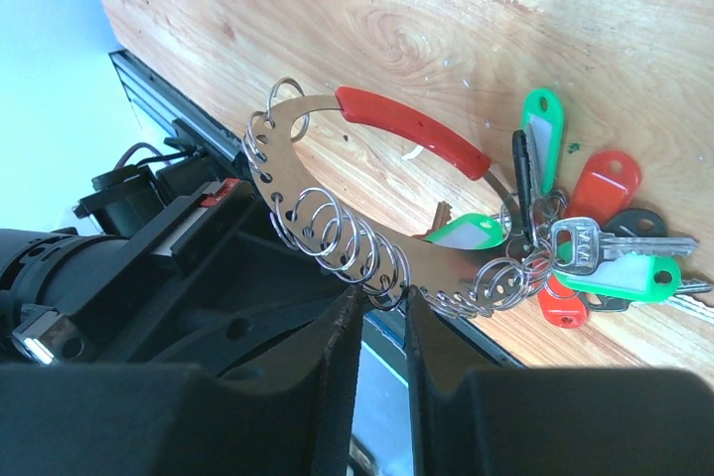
Prompt: If this photo were printed on thin paper and held up to a light, would the red curved clip at x=370, y=109 look to the left or right of the key at x=598, y=247 when seen from the front?
Response: left

Prompt: Which would survive longer if the image were gradually cropped from the left: the red curved clip at x=370, y=109 or the key at x=598, y=247?
Response: the key

Prompt: If the arm reached for the image centre instead of the green tag at x=473, y=233, which way would it need to shift to reach the green tag at x=473, y=233, left or right?
Response: right

